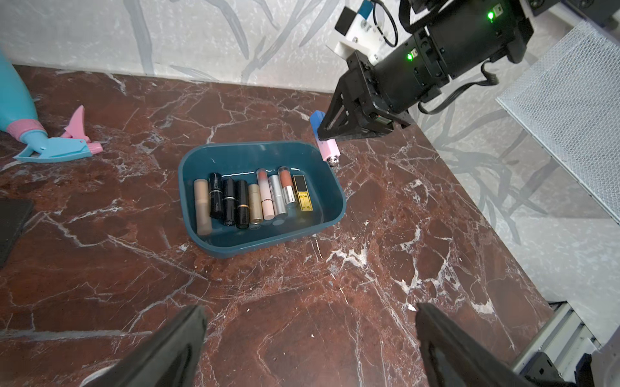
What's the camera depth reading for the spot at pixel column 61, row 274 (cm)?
Close to 25.2 cm.
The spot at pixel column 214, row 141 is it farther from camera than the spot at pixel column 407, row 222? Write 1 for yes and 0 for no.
0
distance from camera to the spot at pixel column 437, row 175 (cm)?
Depth: 64.0 cm.
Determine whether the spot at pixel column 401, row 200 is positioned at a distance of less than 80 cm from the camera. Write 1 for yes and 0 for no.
1
